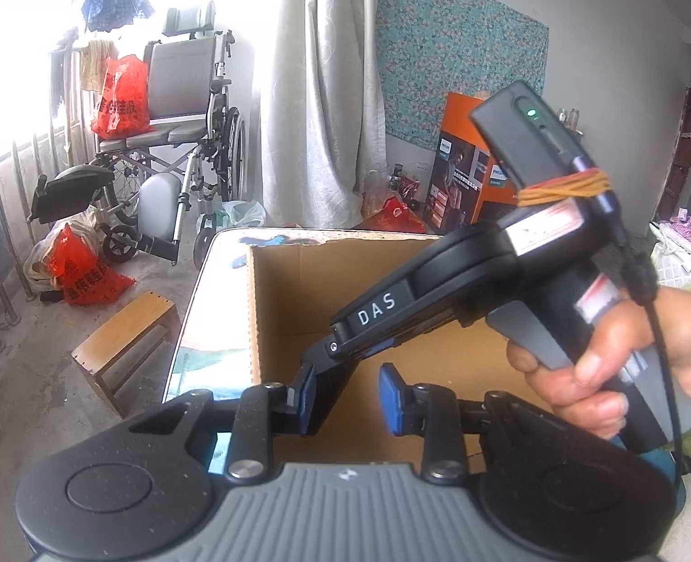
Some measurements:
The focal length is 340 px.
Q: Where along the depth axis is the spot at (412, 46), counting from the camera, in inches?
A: That's 62.2 inches.
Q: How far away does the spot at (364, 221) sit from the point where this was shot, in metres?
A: 1.602 metres, roughly.
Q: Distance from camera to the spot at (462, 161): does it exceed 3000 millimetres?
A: Nope
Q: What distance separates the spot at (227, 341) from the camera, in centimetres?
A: The spot at (227, 341) sits about 34.7 centimetres away.
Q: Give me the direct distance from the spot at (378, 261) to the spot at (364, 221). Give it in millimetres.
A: That's roughly 1292 millimetres.
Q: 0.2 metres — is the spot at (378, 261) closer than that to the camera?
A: Nope
